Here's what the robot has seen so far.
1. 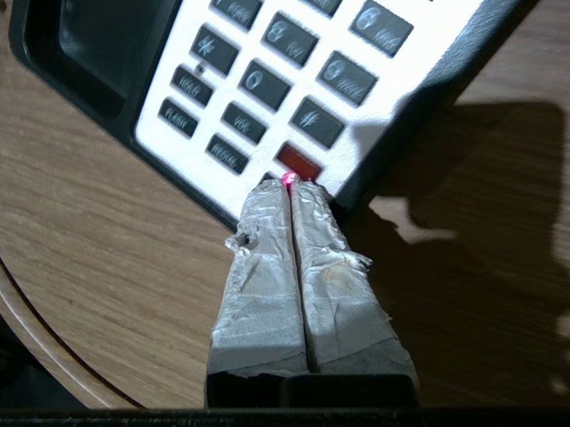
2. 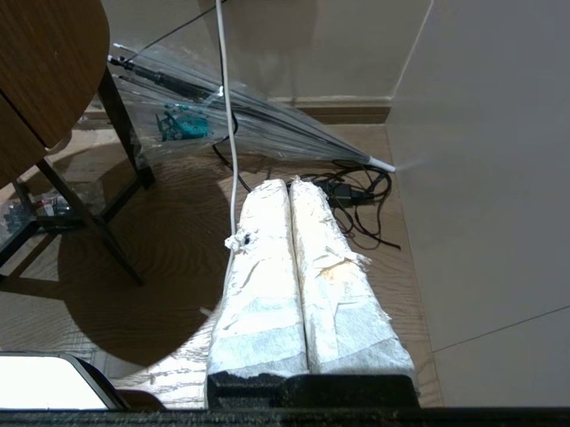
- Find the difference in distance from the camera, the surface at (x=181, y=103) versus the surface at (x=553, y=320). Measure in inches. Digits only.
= 12.2
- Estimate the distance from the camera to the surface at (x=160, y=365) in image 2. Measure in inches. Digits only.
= 25.2
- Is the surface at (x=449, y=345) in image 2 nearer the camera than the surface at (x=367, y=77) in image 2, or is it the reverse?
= surface at (x=449, y=345) in image 2
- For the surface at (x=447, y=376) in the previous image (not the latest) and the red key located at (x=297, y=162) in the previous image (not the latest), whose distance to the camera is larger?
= surface at (x=447, y=376) in the previous image (not the latest)
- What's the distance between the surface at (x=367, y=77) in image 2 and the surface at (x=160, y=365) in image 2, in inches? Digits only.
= 26.0
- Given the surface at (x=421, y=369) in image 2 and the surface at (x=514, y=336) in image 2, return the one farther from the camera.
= surface at (x=421, y=369) in image 2
